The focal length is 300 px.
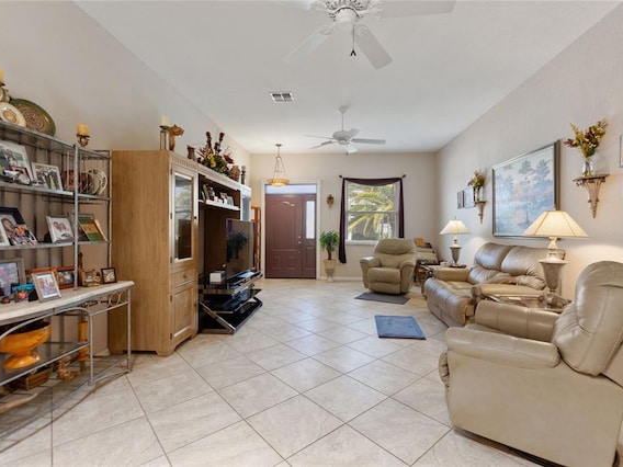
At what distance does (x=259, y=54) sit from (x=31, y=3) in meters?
1.77

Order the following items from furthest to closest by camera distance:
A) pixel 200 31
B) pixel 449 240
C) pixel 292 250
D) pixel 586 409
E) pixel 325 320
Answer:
pixel 292 250, pixel 449 240, pixel 325 320, pixel 200 31, pixel 586 409

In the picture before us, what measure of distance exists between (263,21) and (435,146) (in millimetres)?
4996

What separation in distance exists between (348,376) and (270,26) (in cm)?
314

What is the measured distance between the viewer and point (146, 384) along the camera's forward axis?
2.36m

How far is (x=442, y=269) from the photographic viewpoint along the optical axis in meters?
4.29

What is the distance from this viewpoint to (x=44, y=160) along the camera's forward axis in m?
2.33

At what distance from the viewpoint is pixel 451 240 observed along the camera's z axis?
6.13m

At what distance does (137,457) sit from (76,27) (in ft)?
10.6

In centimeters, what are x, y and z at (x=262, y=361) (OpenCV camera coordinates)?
(-45, 118, 279)

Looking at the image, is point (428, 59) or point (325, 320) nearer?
point (428, 59)

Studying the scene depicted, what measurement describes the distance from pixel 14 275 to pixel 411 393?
2.80 m

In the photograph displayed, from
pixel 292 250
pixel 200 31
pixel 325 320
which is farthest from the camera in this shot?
pixel 292 250

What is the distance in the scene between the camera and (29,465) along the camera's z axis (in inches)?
60.4

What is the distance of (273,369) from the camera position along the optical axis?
2.61 meters

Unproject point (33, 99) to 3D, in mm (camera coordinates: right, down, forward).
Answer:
(-2031, -983, 2239)

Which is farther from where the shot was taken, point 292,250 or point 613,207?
point 292,250

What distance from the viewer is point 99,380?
2364 millimetres

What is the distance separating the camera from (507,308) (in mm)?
2123

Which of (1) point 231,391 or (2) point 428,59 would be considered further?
(2) point 428,59

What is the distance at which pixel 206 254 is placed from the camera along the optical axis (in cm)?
414

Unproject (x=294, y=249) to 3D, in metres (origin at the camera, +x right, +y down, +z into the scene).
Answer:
(-0.41, 0.39, 7.36)

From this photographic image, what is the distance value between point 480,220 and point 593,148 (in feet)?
7.52
